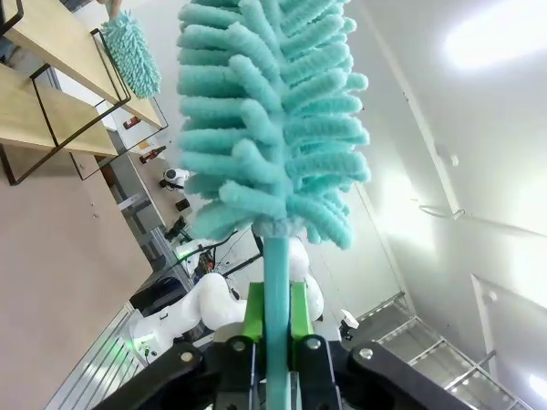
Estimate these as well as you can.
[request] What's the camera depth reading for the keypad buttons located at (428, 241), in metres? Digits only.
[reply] can't see any keypad buttons
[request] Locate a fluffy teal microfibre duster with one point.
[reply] (267, 109)
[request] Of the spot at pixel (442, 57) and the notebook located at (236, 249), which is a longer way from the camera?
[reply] no notebook in view
